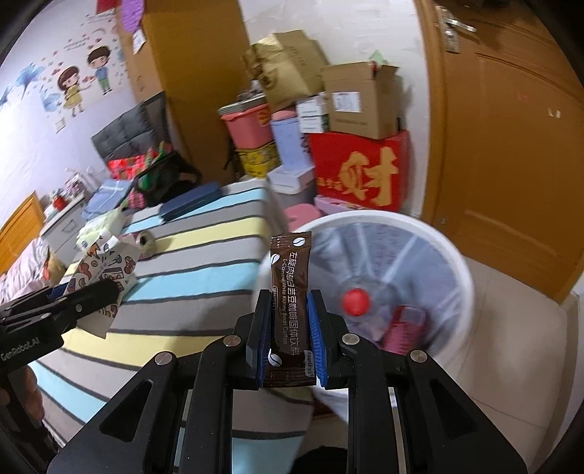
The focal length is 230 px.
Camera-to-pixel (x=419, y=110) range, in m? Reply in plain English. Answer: The depth is 0.612 m.
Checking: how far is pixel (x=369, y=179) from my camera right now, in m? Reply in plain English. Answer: Its depth is about 0.800 m.
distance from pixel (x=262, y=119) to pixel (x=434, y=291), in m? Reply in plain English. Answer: Roughly 1.003 m.
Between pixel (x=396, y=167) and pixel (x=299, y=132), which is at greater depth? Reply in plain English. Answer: Pixel (x=299, y=132) sits farther back.
